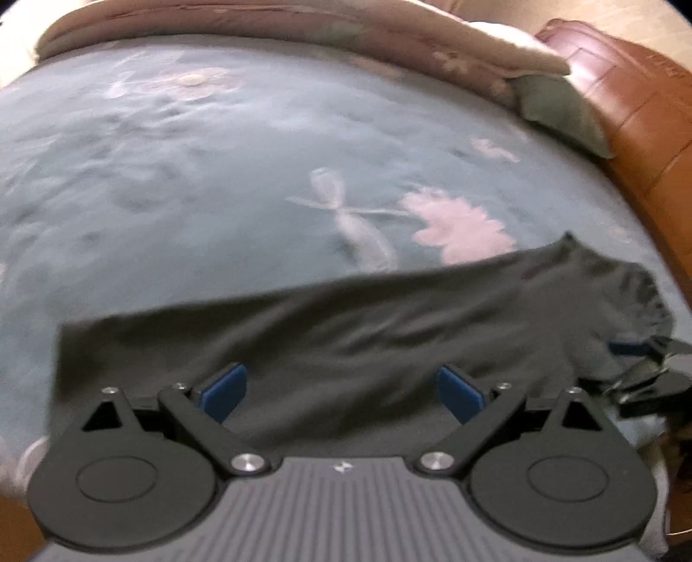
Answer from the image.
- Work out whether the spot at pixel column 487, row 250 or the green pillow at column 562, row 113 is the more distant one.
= green pillow at column 562, row 113
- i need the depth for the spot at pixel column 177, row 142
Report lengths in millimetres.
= 292
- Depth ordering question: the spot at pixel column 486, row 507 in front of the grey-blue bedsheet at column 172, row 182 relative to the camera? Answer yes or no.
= Yes
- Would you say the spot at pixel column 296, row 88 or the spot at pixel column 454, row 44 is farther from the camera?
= spot at pixel column 454, row 44
